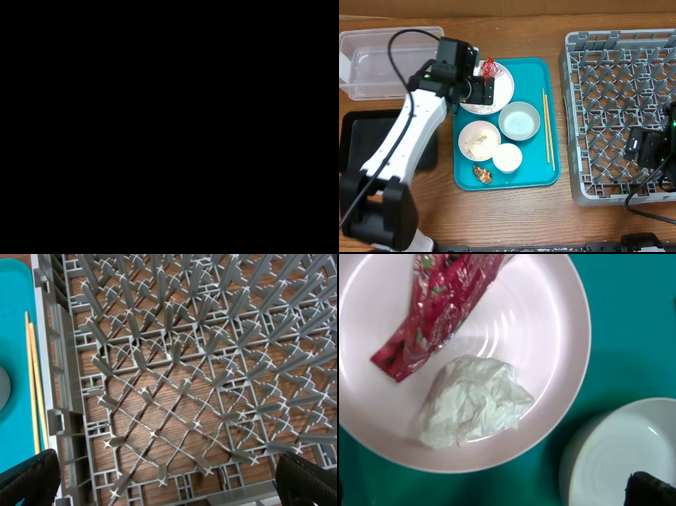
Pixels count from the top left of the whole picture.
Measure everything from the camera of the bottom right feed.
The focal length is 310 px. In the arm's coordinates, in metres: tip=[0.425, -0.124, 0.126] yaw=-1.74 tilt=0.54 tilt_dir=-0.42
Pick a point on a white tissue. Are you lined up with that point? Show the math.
White tissue: at (470, 403)
Where the gripper would land: (460, 437)
Offset right in the picture ≈ 0.006 m
Offset up in the picture ≈ 0.022 m
Picture right, in the arm's axes = (cos(yaw), sin(yaw)) = (cos(-1.74), sin(-1.74)) = (-0.168, -0.986)
Picture up, in the arm's axes = (-sin(yaw), cos(yaw)) = (0.986, -0.168)
Move = offset right * picture right + offset up * picture up = 0.006 * (-0.168, -0.986) + 0.022 * (0.986, -0.168) = (0.021, -0.010) m
New position = tip + move = (0.425, -0.124) + (0.021, -0.010) = (0.446, -0.134) m
Distance to move = sqrt(0.021^2 + (-0.010)^2) = 0.023 m
Lined up (within 0.02 m)? 0.023 >= 0.02, so no
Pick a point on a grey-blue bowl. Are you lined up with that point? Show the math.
Grey-blue bowl: at (656, 459)
Where the gripper would land: (460, 437)
Offset right in the picture ≈ 0.153 m
Offset up in the picture ≈ -0.022 m
Picture right, in the arm's axes = (cos(yaw), sin(yaw)) = (cos(-1.74), sin(-1.74)) = (-0.168, -0.986)
Picture up, in the arm's axes = (-sin(yaw), cos(yaw)) = (0.986, -0.168)
Move = offset right * picture right + offset up * picture up = 0.153 * (-0.168, -0.986) + (-0.022) * (0.986, -0.168) = (-0.047, -0.147) m
New position = tip + move = (0.425, -0.124) + (-0.047, -0.147) = (0.378, -0.271) m
Distance to move = sqrt((-0.047)^2 + (-0.147)^2) = 0.154 m
Lined up (within 0.02 m)? 0.154 >= 0.02, so no
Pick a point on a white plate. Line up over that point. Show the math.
White plate: at (351, 308)
Where the gripper would land: (460, 437)
Offset right in the picture ≈ -0.072 m
Offset up in the picture ≈ 0.085 m
Picture right, in the arm's axes = (cos(yaw), sin(yaw)) = (cos(-1.74), sin(-1.74)) = (-0.168, -0.986)
Picture up, in the arm's axes = (-sin(yaw), cos(yaw)) = (0.986, -0.168)
Move = offset right * picture right + offset up * picture up = -0.072 * (-0.168, -0.986) + 0.085 * (0.986, -0.168) = (0.096, 0.057) m
New position = tip + move = (0.425, -0.124) + (0.096, 0.057) = (0.521, -0.067) m
Distance to move = sqrt(0.096^2 + 0.057^2) = 0.112 m
Lined up to begin with (within 0.02 m)? 0.112 >= 0.02, so no
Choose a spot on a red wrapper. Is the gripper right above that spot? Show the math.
Red wrapper: at (451, 288)
Where the gripper would land: (460, 437)
Offset right in the picture ≈ -0.007 m
Offset up in the picture ≈ 0.095 m
Picture right, in the arm's axes = (cos(yaw), sin(yaw)) = (cos(-1.74), sin(-1.74)) = (-0.168, -0.986)
Picture up, in the arm's axes = (-sin(yaw), cos(yaw)) = (0.986, -0.168)
Move = offset right * picture right + offset up * picture up = -0.007 * (-0.168, -0.986) + 0.095 * (0.986, -0.168) = (0.095, -0.009) m
New position = tip + move = (0.425, -0.124) + (0.095, -0.009) = (0.520, -0.133) m
Distance to move = sqrt(0.095^2 + (-0.009)^2) = 0.095 m
Lined up (within 0.02 m)? 0.095 >= 0.02, so no
